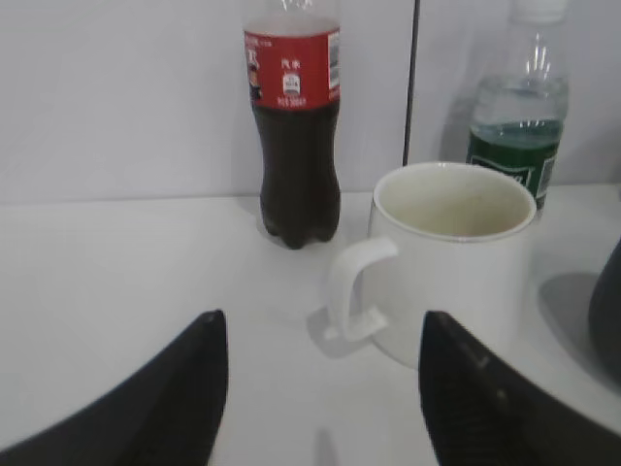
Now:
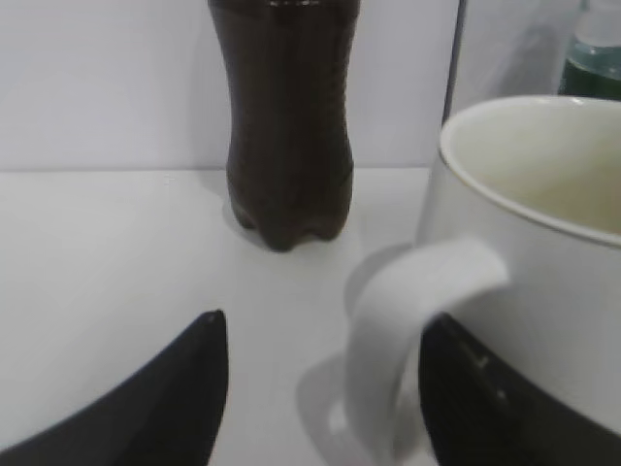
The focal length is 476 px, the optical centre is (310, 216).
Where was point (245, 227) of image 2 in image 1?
[272, 234]
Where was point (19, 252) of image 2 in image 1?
[132, 251]
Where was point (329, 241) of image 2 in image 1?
[326, 242]
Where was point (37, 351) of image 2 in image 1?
[160, 306]
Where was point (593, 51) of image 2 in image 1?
[482, 126]
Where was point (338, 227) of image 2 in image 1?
[331, 233]
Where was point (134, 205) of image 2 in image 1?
[198, 220]
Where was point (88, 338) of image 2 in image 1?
[187, 298]
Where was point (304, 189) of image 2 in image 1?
[309, 210]
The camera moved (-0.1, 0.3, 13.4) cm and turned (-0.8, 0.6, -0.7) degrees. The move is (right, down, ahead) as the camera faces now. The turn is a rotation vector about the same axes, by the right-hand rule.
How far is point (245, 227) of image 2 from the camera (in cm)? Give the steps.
In image 1: (272, 234)
Lens distortion: small
Corrected for the turn = (272, 234) rotated by (0.8, -0.6, 0.7) degrees = (267, 227)
Parallax in x = 267 − 245 = 22 px
Pixels from centre = 267 − 310 = -43 px
Depth = (focal length × move right − pixels from centre × move ahead) / parallax = (476 × (-0.1) − (-43) × 13.4) / 22 = (-47.6 − (-576.2)) / 22 = 528.6 / 22 = 24.0 cm
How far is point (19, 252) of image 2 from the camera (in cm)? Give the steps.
In image 1: (132, 251)
Lens distortion: small
Corrected for the turn = (132, 251) rotated by (0.8, -0.6, 0.7) degrees = (126, 242)
Parallax in x = 126 − 19 = 107 px
Pixels from centre = 126 − 310 = -184 px
Depth = (focal length × move right − pixels from centre × move ahead) / parallax = (476 × (-0.1) − (-184) × 13.4) / 107 = (-47.6 − (-2465.6)) / 107 = 2418 / 107 = 22.6 cm
